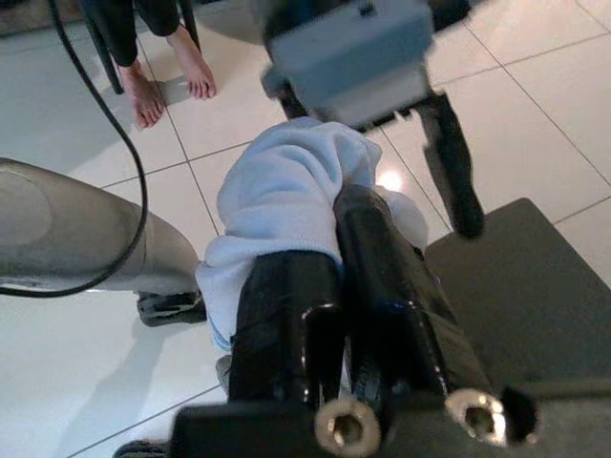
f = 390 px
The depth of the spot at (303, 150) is 9.6 centimetres.
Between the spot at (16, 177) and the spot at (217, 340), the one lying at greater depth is the spot at (16, 177).
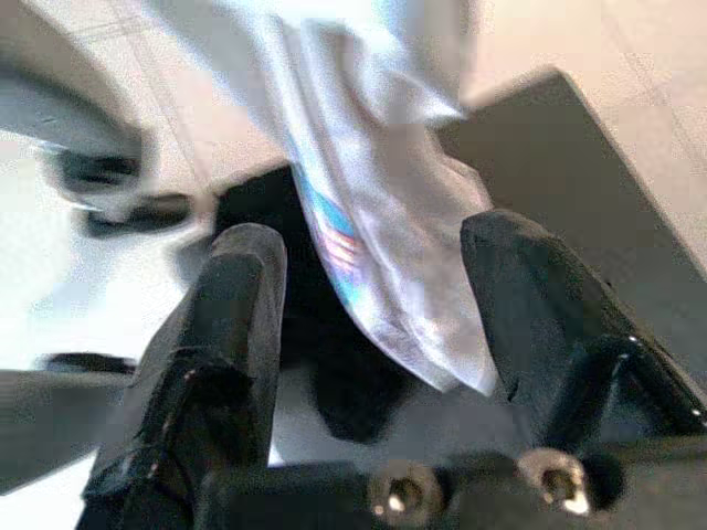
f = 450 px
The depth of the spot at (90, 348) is 71.1 centimetres.
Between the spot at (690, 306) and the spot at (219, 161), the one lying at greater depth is the spot at (219, 161).
